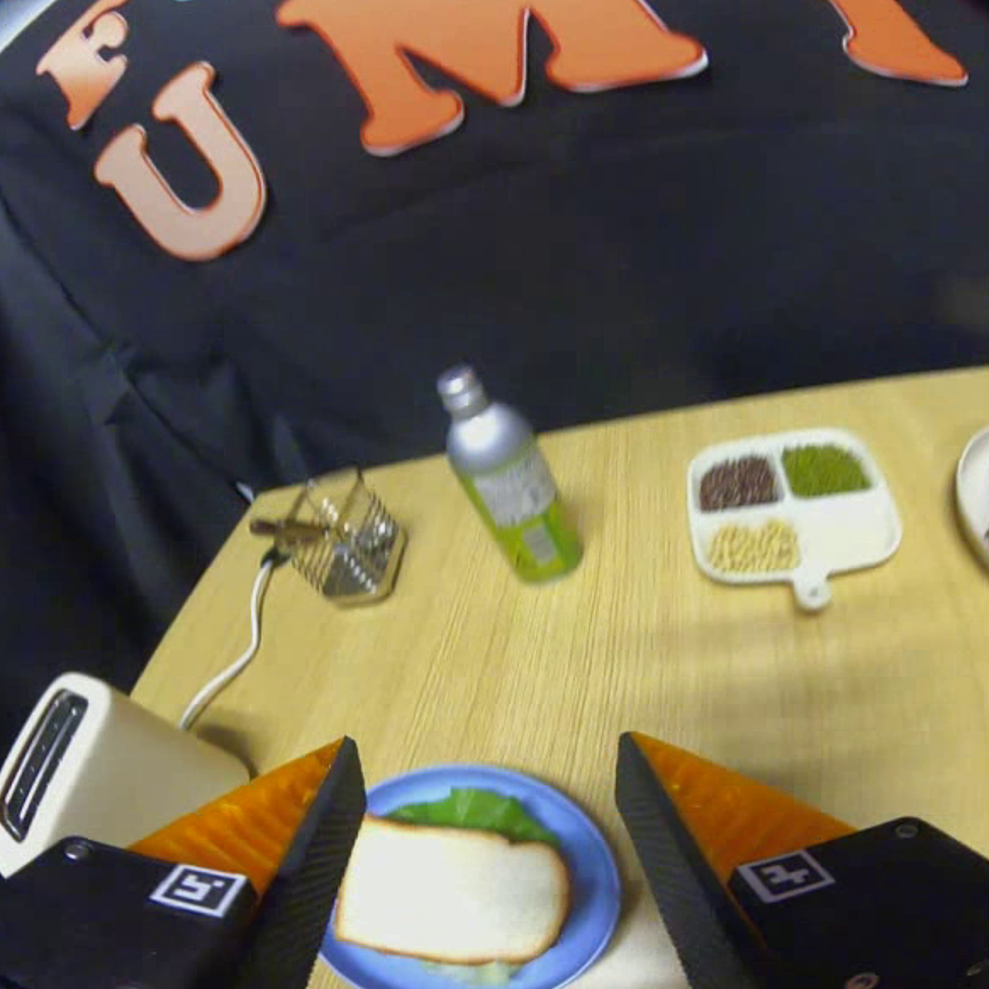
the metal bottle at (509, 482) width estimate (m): 0.058
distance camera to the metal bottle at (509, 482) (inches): 14.4
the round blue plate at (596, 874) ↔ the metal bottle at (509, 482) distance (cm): 27.9
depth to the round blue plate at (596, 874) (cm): 22.9
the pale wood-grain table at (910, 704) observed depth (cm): 23.2
